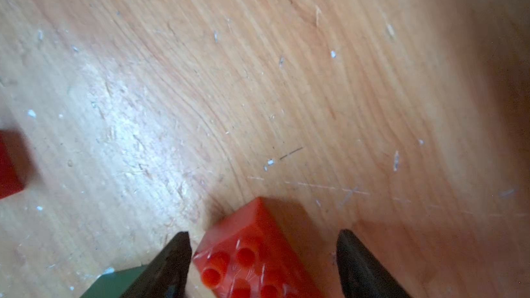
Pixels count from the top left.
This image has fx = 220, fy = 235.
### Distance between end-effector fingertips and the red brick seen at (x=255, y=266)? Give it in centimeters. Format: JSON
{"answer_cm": 1.1}

